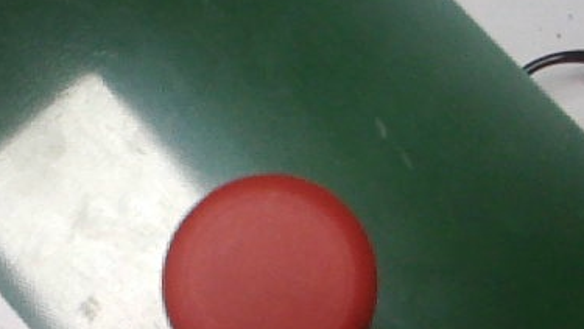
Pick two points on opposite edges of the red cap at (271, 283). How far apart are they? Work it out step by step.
Real span ≈ 2.8 cm
Edge pixels: (166, 257), (374, 309)
Span in the image = sqrt((374 - 166)^2 + (309 - 257)^2) = 214 px
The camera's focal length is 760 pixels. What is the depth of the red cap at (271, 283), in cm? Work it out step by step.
Distance = focal length * real span / span in the image = 760 * 2.8 / 214 = 9.9 cm
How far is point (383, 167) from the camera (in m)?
0.210
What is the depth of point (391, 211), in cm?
20.9
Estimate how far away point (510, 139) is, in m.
0.210
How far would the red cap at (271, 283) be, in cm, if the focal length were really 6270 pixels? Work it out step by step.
Distance = focal length * real span / span in the image = 6270 * 2.8 / 214 = 82.0 cm
